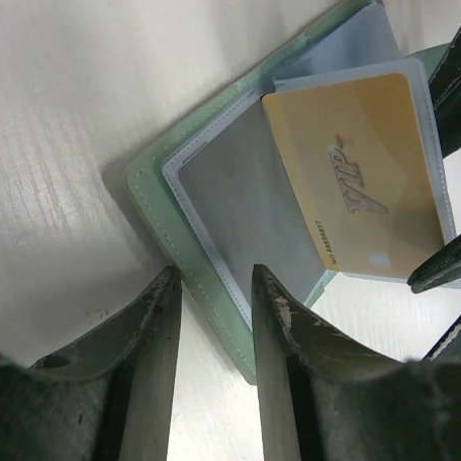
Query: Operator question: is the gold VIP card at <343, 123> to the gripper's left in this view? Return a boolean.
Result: false
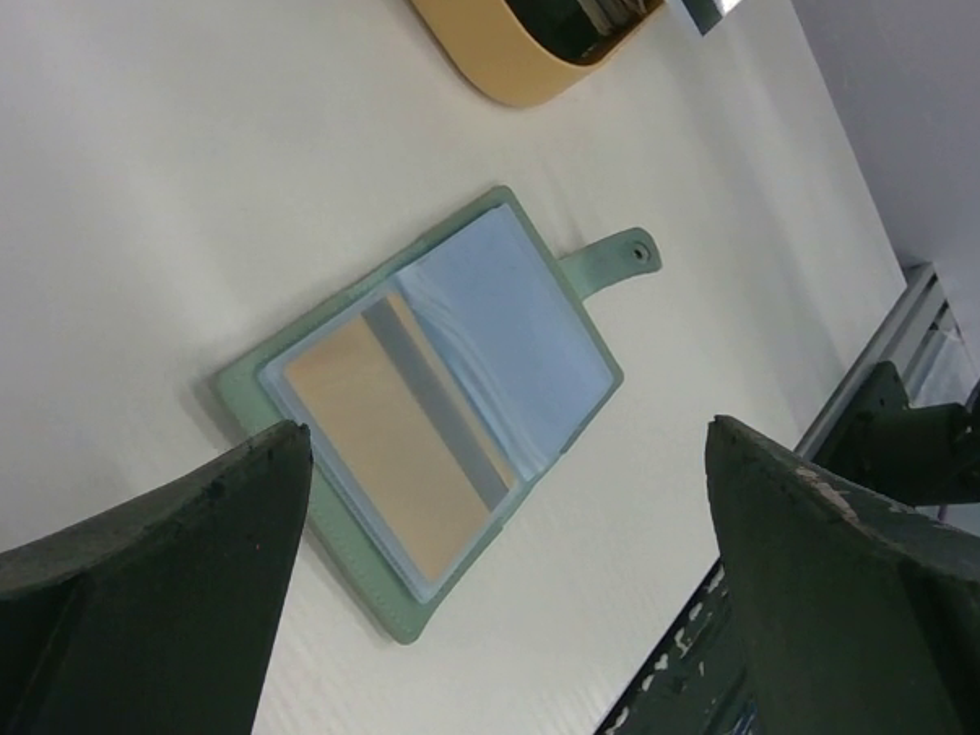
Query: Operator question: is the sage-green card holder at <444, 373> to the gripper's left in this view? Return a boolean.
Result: true
